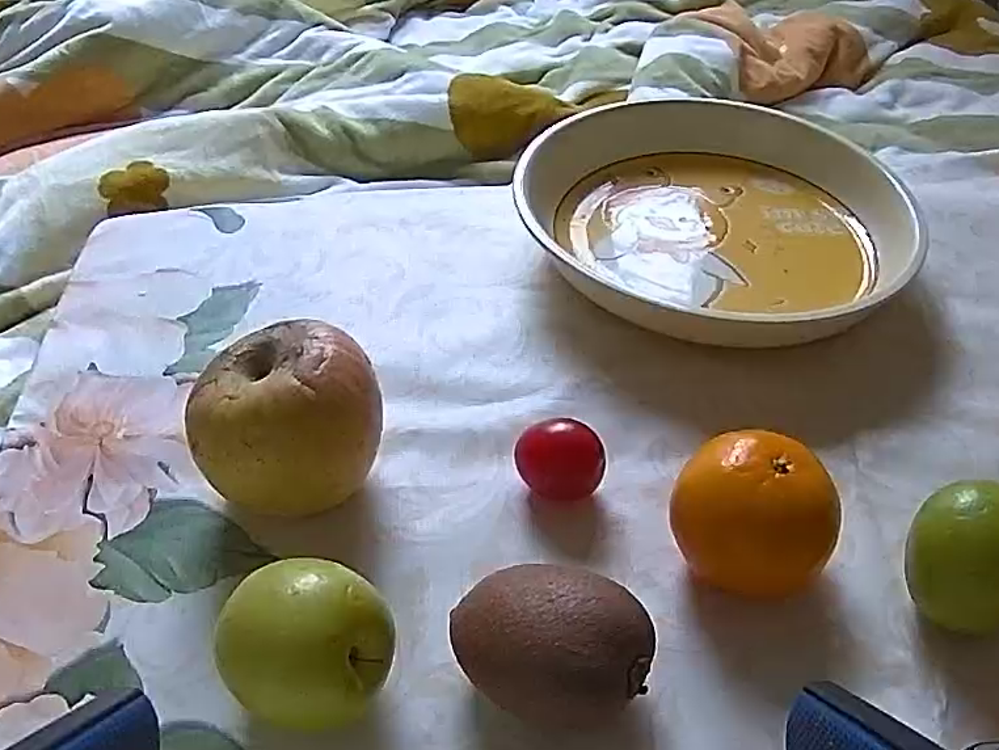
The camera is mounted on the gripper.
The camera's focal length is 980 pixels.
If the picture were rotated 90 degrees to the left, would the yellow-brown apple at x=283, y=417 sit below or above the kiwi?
Below.
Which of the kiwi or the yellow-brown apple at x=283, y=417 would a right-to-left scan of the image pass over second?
The yellow-brown apple.
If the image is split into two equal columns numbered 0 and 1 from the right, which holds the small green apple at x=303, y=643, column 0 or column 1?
Column 1.
